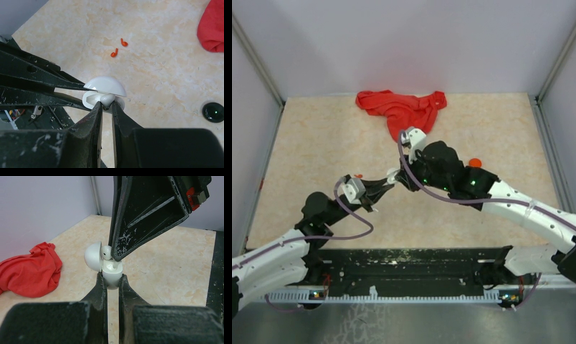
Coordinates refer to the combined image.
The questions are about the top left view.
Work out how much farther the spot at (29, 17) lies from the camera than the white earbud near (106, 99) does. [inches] 17.8 inches
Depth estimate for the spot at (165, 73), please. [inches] 15.1 inches
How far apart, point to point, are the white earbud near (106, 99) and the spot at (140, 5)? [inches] 16.8 inches
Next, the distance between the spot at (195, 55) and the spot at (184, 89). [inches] 4.0 inches
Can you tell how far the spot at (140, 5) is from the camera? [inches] 17.7 inches
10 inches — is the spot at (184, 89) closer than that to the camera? no
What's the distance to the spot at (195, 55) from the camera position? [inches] 14.8 inches
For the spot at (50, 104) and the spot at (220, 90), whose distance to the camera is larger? the spot at (220, 90)
